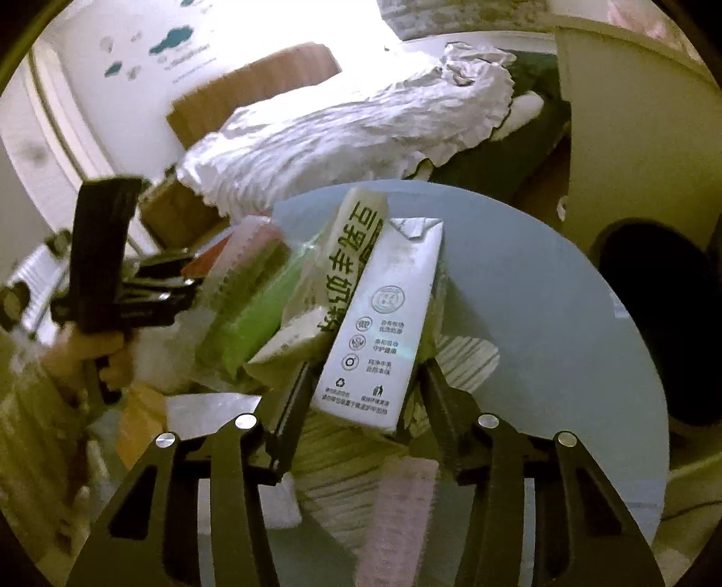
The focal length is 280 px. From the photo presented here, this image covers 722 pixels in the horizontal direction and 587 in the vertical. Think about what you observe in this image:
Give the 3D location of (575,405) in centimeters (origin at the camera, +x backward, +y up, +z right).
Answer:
(-11.9, -6.1, 12.4)

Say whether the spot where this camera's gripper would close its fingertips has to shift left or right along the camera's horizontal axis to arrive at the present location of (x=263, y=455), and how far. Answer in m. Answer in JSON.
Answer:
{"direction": "left", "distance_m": 0.029}

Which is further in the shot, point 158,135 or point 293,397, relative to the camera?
point 158,135

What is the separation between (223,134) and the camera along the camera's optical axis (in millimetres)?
1610

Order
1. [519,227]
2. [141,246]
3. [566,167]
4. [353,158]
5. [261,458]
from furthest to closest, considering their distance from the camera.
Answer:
[141,246] → [566,167] → [353,158] → [519,227] → [261,458]

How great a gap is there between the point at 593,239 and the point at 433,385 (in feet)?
2.21

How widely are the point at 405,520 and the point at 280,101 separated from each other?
2.30 m

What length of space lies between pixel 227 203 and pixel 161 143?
1274 mm

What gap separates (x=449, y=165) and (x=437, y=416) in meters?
0.65

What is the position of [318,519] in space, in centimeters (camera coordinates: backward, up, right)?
(-12.6, -12.8, -2.6)

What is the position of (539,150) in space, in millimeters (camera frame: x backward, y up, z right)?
(-826, 597, 701)

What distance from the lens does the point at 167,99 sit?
134.8 cm

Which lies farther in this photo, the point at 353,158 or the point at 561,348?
the point at 353,158

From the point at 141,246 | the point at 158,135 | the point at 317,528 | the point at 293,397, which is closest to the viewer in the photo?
the point at 293,397

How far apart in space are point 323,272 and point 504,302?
0.12 metres

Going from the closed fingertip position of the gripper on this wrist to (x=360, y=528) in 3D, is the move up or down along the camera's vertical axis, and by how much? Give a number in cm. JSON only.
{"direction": "down", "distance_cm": 8.9}

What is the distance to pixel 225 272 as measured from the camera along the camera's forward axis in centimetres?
17.3

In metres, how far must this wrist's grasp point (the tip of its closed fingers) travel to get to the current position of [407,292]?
0.05

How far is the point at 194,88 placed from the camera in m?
1.40

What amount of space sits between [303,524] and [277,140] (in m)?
1.40

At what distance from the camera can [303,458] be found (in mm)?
154

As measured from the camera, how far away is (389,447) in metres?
0.14

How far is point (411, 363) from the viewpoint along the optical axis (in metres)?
0.12

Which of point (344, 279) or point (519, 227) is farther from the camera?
point (519, 227)

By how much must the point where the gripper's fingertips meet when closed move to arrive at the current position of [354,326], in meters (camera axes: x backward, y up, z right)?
(-0.004, 0.025, -0.005)

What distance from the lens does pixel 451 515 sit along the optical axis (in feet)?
0.35

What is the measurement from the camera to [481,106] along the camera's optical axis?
0.64m
